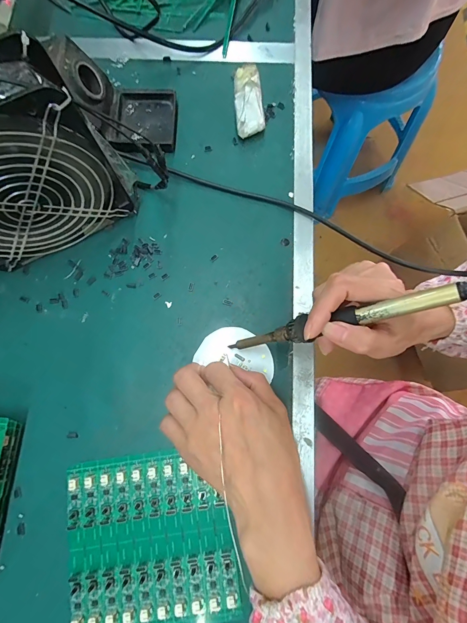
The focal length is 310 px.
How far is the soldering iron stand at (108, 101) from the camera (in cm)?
32.0
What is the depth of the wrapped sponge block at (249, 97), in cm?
34.8
